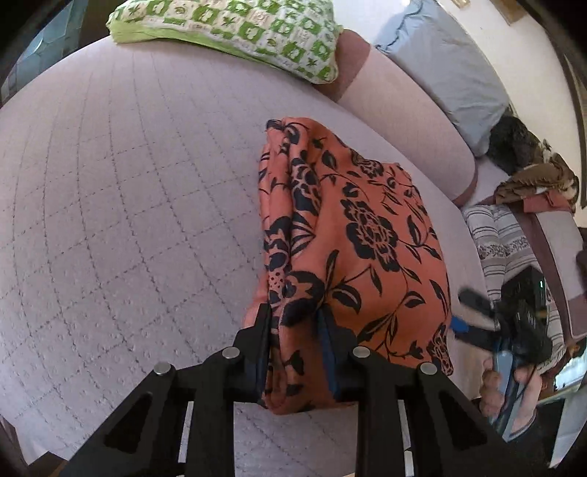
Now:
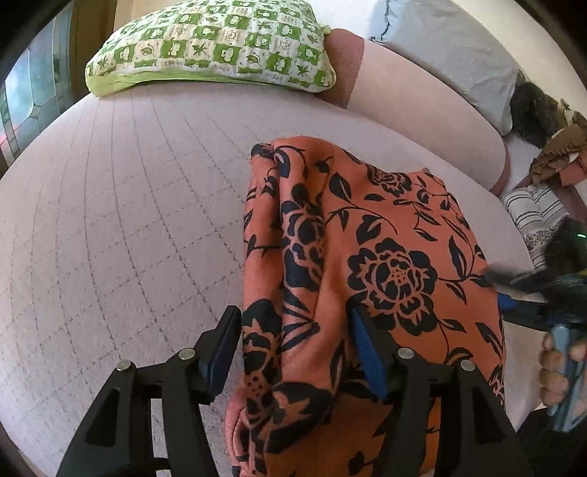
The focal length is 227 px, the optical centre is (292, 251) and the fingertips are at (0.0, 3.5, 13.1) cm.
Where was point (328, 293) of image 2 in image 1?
[325, 219]
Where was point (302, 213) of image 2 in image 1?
[306, 166]
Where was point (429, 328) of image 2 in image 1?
[394, 270]
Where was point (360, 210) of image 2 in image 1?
[344, 178]
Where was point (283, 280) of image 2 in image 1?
[293, 207]
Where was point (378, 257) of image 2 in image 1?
[358, 209]
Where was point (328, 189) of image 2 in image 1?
[320, 160]
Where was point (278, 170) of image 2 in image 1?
[289, 139]
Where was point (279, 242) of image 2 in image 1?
[290, 184]
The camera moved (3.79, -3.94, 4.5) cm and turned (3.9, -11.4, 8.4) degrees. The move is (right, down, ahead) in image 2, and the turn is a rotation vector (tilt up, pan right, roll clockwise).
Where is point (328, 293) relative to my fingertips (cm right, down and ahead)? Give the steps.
Match in image 1: (325, 219)
Lens distortion: small
Without the rotation = (325, 219) rotated by (-3.9, 11.4, -8.4) degrees = (368, 225)
Disparity in y = 225 - 293 = -68 px
Pixels from centre = 225 - 251 = -26 px
Depth = (focal length * move down - pixels from centre * move ahead) / disparity = (227 * (-3.94) - (-26) * 4.5) / (-68) = (-894.38 - (-117)) / (-68) = -777.38 / (-68) = 11.4 cm
Right of the camera = (x - centre x) * depth / focal length = (328 - 292) * 11.4 / 227 = 1.8 cm
Down from the camera = (y - centre y) * depth / focal length = (293 - 251) * 11.4 / 227 = 2.1 cm
From the fingertips = (right, down, depth) - fingertips = (1.8, 2.1, 11.4) - (0.0, 3.5, 13.1) = (1.8, -1.4, -1.7) cm
Would the fingertips close on that exact spot? maybe
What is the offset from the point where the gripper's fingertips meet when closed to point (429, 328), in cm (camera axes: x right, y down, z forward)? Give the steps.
Match in image 1: (394, 270)
Lens distortion: too large to triangulate
Estimated depth ~ 12.5 cm
Right of the camera ~ 9.2 cm
Down from the camera ~ 5.2 cm
From the fingertips = (right, down, depth) - fingertips = (9.2, 5.2, 12.5) - (0.0, 3.5, 13.1) = (9.2, 1.7, -0.6) cm
Would the fingertips close on that exact spot? no
